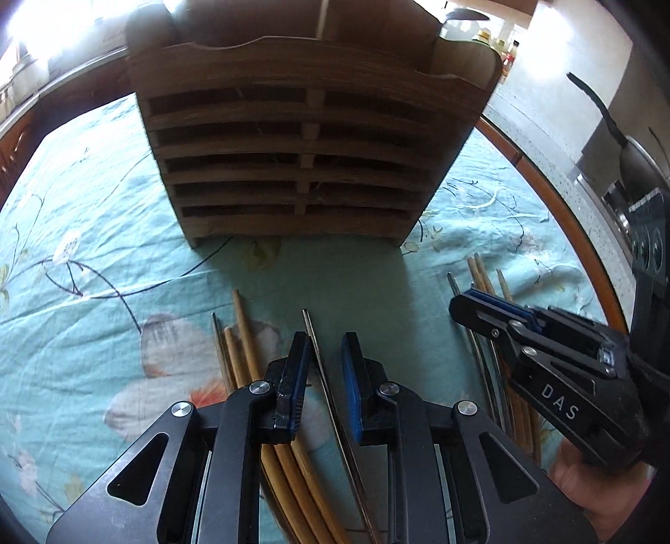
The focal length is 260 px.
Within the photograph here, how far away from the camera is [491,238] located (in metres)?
0.19

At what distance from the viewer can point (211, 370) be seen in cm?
11.1

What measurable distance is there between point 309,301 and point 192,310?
0.208 ft

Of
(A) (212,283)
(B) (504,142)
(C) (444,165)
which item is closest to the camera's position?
(C) (444,165)

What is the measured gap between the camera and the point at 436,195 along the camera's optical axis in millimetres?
209

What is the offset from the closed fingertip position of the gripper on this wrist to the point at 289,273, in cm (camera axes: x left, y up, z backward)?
(1.8, 3.5, -1.5)

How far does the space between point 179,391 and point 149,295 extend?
5.7 centimetres

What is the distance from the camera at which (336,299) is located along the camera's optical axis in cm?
14.2

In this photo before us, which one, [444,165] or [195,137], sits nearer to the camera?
[195,137]

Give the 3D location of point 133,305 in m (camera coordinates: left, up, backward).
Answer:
(0.107, -0.017, -0.118)

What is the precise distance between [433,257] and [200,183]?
153 millimetres

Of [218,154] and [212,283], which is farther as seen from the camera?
[212,283]

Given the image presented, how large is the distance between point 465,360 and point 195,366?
5.97 inches

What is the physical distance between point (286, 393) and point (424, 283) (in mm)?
118

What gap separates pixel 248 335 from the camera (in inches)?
4.78

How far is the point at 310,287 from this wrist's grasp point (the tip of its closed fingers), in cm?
3.1

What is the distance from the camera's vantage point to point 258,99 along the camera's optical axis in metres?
0.08

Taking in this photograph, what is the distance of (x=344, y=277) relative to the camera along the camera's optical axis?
15.1 cm

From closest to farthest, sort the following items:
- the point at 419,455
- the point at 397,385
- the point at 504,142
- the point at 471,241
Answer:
1. the point at 419,455
2. the point at 397,385
3. the point at 471,241
4. the point at 504,142

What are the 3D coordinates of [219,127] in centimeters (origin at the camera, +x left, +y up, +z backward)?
(4.1, 5.8, -8.4)

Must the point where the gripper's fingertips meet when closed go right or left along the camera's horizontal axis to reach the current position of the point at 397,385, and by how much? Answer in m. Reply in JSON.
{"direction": "right", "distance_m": 0.025}

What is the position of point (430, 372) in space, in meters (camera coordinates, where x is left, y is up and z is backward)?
(-0.060, -0.055, -0.128)

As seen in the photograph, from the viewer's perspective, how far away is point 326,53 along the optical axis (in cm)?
6.3

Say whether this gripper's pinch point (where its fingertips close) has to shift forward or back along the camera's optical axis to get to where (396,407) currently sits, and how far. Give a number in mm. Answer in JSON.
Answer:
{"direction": "back", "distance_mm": 61}

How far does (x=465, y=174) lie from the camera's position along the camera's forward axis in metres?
0.24

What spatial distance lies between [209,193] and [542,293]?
27.2 cm

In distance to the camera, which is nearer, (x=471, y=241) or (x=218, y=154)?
(x=218, y=154)
